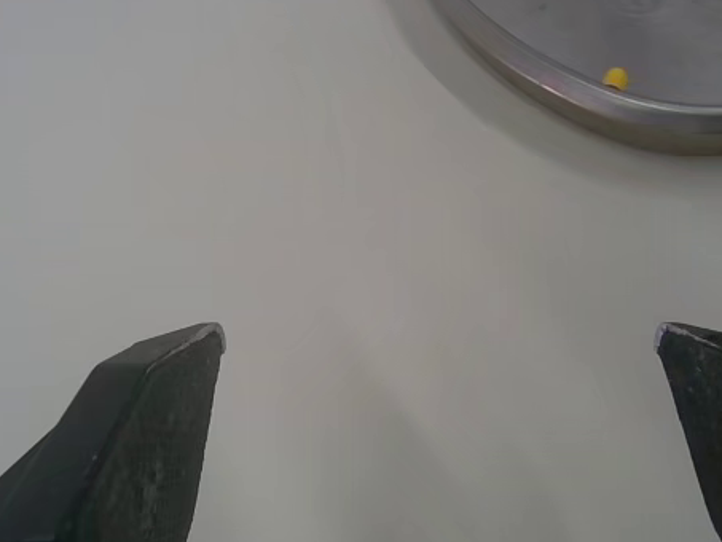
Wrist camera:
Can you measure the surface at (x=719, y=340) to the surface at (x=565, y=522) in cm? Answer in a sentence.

In the real scene, the surface at (x=719, y=340) and the surface at (x=565, y=522) are separated by 7.5 cm, point to point.

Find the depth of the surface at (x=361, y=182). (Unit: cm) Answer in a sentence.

The depth of the surface at (x=361, y=182) is 20.2 cm.

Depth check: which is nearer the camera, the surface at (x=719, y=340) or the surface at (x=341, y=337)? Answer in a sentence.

Between the surface at (x=719, y=340) and the surface at (x=341, y=337), the one closer to the camera is the surface at (x=719, y=340).

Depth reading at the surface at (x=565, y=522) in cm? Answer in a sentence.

The distance from the camera to the surface at (x=565, y=522) is 14.2 cm.

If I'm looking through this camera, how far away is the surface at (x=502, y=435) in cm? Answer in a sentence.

In camera coordinates, the surface at (x=502, y=435) has a depth of 15.6 cm.

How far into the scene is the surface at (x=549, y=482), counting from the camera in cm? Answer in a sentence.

The distance from the camera to the surface at (x=549, y=482) is 14.8 cm.

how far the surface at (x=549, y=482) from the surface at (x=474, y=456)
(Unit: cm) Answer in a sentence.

The vector from the surface at (x=549, y=482) to the surface at (x=474, y=456) has a length of 1.9 cm.

